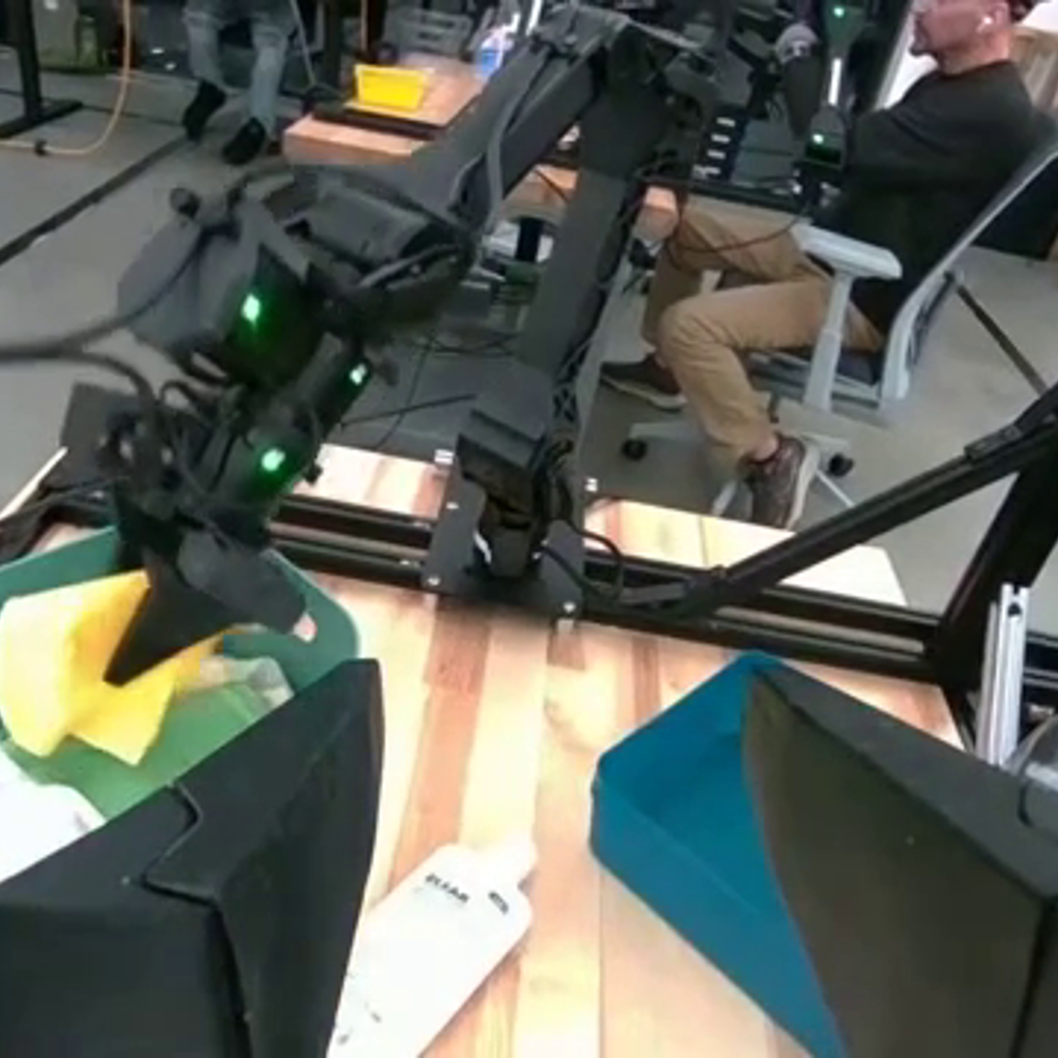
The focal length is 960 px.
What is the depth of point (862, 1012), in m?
0.081
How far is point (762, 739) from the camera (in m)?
0.100
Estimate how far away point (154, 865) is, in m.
0.061
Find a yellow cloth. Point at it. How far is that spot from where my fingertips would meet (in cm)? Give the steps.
Where the fingertips would meet: at (576, 704), depth ≈ 11.0 cm
Yellow cloth: at (60, 627), depth ≈ 44.0 cm
Ahead = object depth - fingertip depth = 44.0 - 11.0 = 33.0 cm
Right of the fingertips ≈ -20.9 cm
Down from the fingertips ≈ 2.3 cm
Total distance = √(ahead² + right² + down²) = √(33.0² + (-20.9)² + 2.3²) = 39.1 cm
